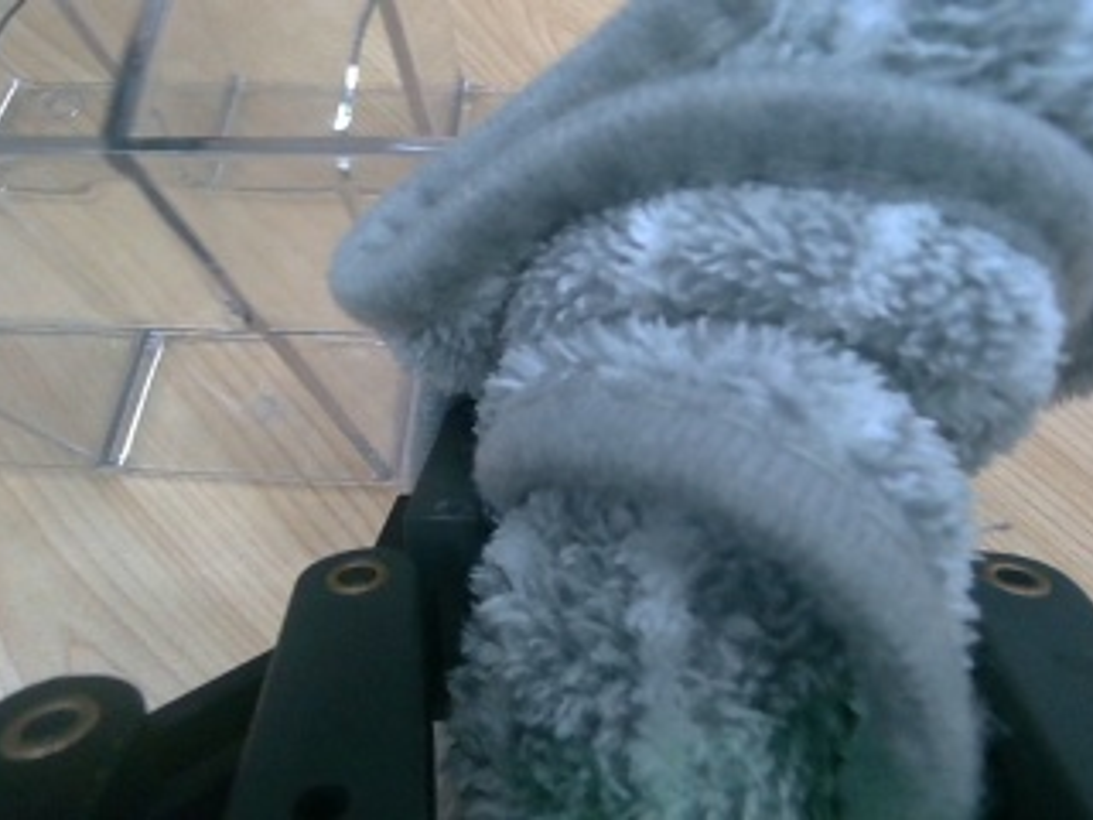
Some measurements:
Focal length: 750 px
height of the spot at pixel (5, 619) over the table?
about 0.0 inches
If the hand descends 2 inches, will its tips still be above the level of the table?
yes
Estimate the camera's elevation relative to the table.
about 7.2 inches
